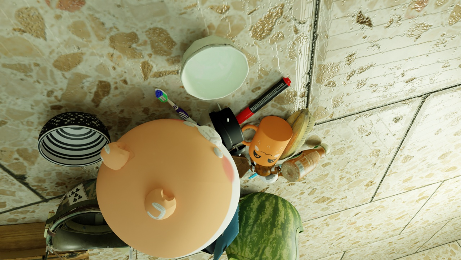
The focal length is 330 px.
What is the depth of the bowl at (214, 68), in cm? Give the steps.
Edge pixels: (180, 69), (248, 69)
Physical size across the line of sight ≈ 11.8 cm
Apparent size = 248 - 180 = 68 px
Depth = focal length · physical size / apparent size = 330 · 11.8 / 68 = 57.3 cm
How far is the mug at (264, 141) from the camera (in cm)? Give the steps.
Edge pixels: (241, 129), (292, 129)
Physical size across the line of sight ≈ 11.9 cm
Apparent size = 292 - 241 = 51 px
Depth = focal length · physical size / apparent size = 330 · 11.9 / 51 = 77.0 cm
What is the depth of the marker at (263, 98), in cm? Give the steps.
Edge pixels: (237, 121), (289, 79)
Physical size across the line of sight ≈ 14.3 cm
Apparent size = √((289 - 237)² + (121 - 79)²) = 67 px
Depth = focal length · physical size / apparent size = 330 · 14.3 / 67 = 70.4 cm
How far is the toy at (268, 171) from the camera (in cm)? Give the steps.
Edge pixels: (250, 169), (282, 175)
Physical size across the line of sight ≈ 8.6 cm
Apparent size = √((282 - 250)² + (175 - 169)²) = 33 px
Depth = focal length · physical size / apparent size = 330 · 8.6 / 33 = 86.0 cm
